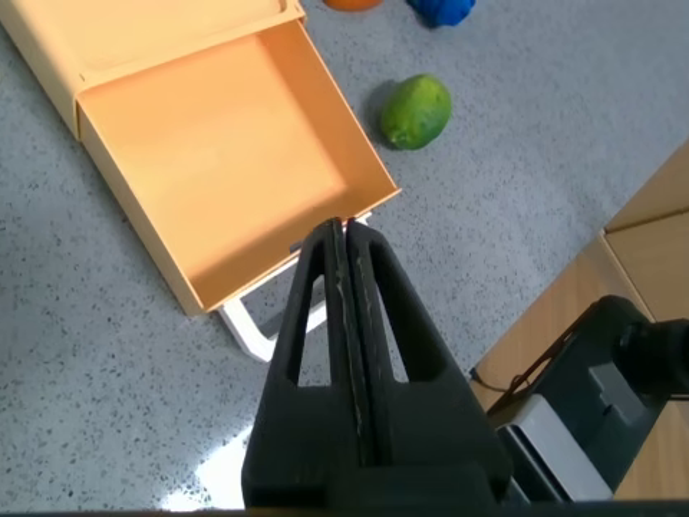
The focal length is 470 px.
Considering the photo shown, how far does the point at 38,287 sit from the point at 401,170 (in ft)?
1.12

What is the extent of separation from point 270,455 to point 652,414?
0.70 metres

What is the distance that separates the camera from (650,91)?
76.4cm

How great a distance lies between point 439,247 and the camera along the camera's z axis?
48.4 cm

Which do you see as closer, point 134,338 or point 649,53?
point 134,338

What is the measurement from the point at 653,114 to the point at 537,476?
0.58 m

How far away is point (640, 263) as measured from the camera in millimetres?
1831

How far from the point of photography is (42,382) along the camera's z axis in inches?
11.51

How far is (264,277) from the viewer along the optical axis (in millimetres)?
334

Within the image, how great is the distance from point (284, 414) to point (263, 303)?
31.0cm

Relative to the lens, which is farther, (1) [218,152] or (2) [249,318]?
(1) [218,152]

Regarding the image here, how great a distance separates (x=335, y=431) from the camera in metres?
0.07

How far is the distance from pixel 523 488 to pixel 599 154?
44.1cm

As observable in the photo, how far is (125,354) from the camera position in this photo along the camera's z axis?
1.054ft

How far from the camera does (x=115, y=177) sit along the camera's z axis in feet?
0.99

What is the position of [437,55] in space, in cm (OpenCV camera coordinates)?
(10.6, -23.6, 54.7)

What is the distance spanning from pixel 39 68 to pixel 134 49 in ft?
0.23

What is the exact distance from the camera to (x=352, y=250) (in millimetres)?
110

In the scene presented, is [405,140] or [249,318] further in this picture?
[405,140]

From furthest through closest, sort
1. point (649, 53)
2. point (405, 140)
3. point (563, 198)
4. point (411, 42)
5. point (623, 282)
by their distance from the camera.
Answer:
point (623, 282)
point (649, 53)
point (563, 198)
point (411, 42)
point (405, 140)

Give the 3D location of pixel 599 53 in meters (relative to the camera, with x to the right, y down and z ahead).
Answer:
(0.375, -0.304, 0.717)

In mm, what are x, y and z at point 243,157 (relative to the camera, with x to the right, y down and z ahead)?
(-89, -88, 397)

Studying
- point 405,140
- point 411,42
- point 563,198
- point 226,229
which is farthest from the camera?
point 563,198
